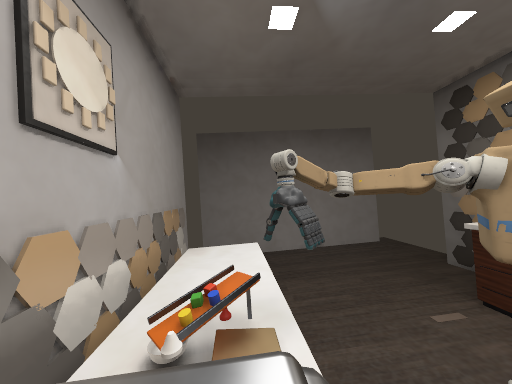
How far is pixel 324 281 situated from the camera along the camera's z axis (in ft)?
10.688

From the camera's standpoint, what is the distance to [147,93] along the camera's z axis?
200.4 cm

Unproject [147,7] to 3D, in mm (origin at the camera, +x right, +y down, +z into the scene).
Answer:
(-922, -1568, 1728)

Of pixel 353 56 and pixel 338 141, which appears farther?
pixel 338 141

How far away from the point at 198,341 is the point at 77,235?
0.810 metres

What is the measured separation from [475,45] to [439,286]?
3146 millimetres

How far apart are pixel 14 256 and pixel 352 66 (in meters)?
3.538

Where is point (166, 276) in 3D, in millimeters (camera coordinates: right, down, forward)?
(-602, 569, 1368)

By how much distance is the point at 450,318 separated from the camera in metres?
2.156

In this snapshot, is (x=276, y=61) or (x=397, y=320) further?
(x=276, y=61)

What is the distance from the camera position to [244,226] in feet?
16.869

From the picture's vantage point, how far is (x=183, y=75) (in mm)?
2697

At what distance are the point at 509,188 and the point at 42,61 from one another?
1.732 metres

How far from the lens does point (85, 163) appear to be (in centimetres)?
110.2

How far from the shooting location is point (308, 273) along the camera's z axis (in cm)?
362.3

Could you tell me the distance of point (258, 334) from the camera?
66.3 centimetres

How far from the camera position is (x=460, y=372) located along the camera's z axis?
5.057ft

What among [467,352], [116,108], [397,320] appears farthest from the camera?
[397,320]

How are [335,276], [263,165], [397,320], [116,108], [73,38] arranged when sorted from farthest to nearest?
[263,165], [335,276], [397,320], [116,108], [73,38]

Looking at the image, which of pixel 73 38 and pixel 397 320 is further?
pixel 397 320

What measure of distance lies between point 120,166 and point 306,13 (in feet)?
6.905

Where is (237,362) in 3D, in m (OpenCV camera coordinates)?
(-0.008, 0.071, 0.085)

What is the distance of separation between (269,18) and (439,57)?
242.4 centimetres
